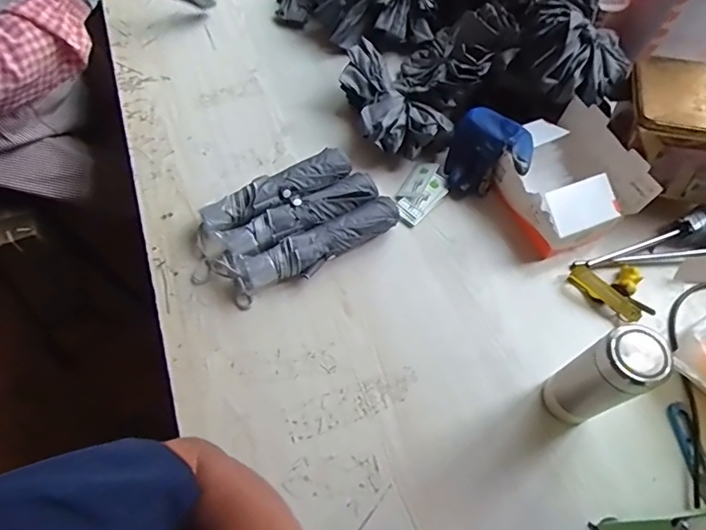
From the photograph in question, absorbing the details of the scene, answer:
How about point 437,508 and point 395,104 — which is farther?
point 395,104

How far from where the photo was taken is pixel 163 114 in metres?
0.901

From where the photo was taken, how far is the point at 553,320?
0.690 meters

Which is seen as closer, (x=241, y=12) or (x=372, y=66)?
(x=372, y=66)

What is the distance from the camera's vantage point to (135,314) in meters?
1.832

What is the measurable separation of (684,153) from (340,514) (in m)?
0.663

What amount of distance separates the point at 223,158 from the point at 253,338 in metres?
0.328

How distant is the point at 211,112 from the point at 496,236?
542 mm

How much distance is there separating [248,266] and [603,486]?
527 mm

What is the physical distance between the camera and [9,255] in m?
1.715

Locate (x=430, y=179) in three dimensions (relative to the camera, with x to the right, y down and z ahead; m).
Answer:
(0.123, -0.136, 0.786)

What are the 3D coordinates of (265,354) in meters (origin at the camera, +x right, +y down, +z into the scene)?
(-0.118, 0.121, 0.666)

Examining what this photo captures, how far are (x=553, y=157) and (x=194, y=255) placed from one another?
588 millimetres

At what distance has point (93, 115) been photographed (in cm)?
107.5

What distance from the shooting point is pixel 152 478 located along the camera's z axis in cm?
34.2

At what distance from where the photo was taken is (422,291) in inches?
27.68

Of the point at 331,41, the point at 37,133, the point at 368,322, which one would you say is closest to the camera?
the point at 368,322

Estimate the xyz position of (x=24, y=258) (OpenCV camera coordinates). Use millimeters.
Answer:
(-1159, -22, 1735)

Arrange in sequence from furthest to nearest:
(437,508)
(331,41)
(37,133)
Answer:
(37,133), (331,41), (437,508)

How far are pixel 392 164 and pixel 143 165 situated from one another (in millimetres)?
424

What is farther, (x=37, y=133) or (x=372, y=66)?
(x=37, y=133)

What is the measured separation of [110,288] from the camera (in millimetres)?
1798

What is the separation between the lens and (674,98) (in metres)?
0.703
